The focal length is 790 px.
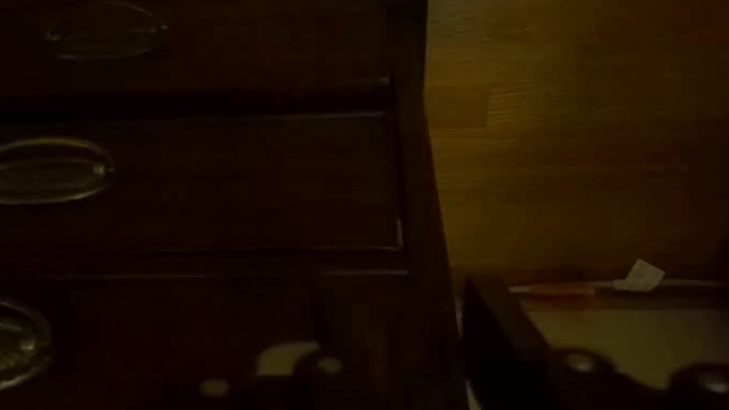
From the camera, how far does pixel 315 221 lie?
46.8 centimetres

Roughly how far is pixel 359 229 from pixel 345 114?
135mm

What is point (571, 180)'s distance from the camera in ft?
3.424

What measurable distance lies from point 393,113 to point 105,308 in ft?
0.846

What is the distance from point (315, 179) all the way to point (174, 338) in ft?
0.506

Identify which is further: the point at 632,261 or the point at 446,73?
the point at 632,261

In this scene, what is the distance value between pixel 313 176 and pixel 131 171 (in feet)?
0.396

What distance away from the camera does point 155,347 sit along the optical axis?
0.384m

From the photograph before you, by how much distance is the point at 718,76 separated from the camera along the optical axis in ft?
3.157

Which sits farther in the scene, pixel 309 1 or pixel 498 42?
pixel 498 42

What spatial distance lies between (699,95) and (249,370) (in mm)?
772

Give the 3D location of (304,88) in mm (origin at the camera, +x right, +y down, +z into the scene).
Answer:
(-44, -84, 577)

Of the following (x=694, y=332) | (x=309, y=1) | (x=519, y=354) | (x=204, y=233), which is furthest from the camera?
(x=694, y=332)

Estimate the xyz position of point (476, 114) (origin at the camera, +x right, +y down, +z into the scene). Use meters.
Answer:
(0.131, -0.108, 0.985)

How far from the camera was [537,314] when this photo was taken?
113.4cm

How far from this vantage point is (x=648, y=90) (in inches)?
38.26

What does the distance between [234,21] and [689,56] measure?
21.69 inches

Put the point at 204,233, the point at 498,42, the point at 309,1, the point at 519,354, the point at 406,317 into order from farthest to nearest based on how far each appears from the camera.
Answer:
1. the point at 498,42
2. the point at 309,1
3. the point at 204,233
4. the point at 406,317
5. the point at 519,354

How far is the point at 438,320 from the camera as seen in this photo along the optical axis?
40.1cm

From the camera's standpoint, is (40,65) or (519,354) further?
(40,65)

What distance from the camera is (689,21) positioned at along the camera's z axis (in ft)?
3.029

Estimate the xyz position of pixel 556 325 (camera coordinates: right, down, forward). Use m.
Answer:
(0.257, 0.166, 1.116)

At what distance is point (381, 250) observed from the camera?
17.60 inches
